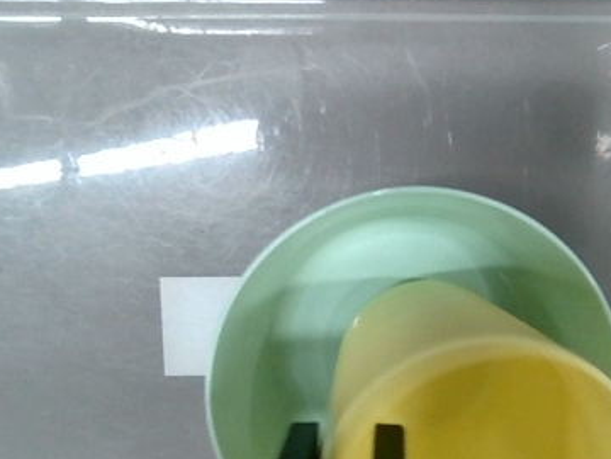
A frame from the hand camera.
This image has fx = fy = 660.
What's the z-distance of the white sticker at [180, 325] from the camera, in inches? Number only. 9.1
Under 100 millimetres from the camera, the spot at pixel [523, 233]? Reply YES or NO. NO.
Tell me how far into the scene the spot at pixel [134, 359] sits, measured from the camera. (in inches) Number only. 9.3
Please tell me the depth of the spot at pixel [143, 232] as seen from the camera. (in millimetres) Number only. 229
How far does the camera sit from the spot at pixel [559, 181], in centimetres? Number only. 21.4
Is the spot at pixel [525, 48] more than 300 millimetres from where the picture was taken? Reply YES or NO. NO.
